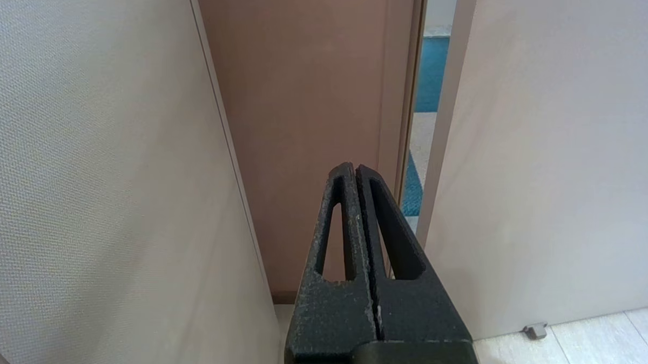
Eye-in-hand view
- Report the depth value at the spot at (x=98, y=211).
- around 26.2 centimeters
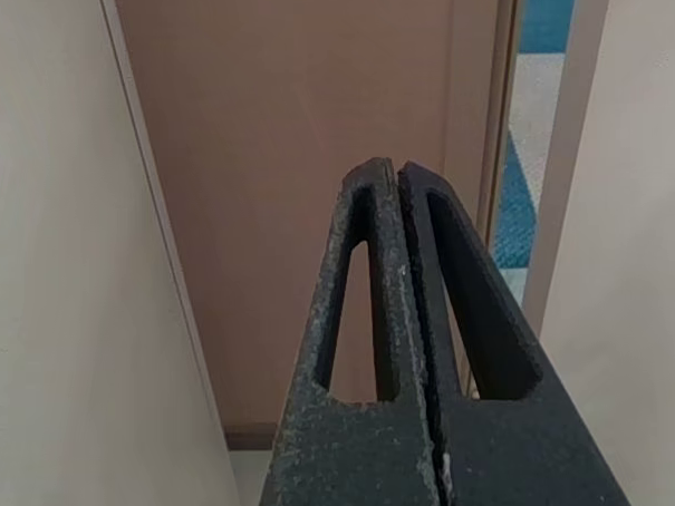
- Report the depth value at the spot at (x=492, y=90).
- around 69.2 centimeters
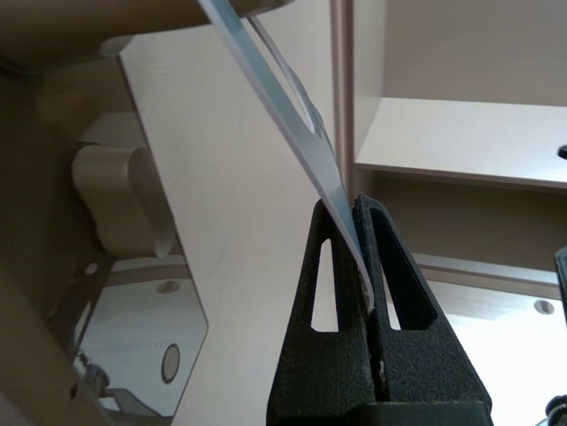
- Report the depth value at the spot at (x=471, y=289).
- around 125.6 centimeters
